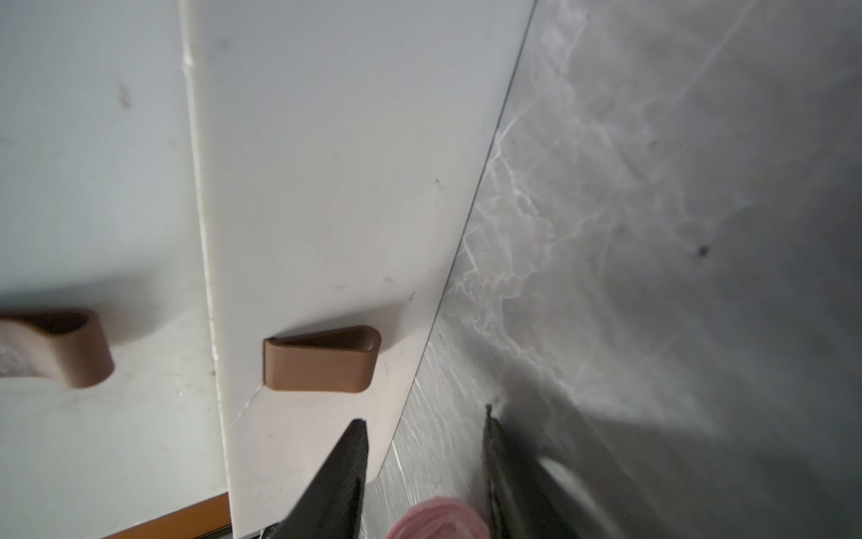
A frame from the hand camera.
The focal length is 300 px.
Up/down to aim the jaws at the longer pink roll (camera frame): down
